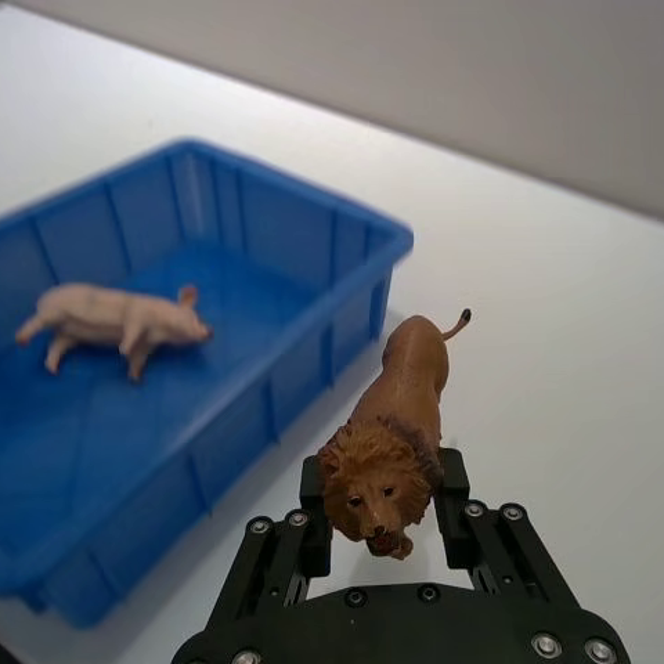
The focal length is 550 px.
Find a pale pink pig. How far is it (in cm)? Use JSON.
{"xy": [114, 316], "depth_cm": 29.0}
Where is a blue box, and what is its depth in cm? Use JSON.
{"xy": [299, 187], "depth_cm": 33.0}
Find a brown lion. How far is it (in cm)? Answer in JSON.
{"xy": [390, 417], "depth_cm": 15.7}
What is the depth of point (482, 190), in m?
0.485
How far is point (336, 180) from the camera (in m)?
0.479
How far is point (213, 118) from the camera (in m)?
0.547
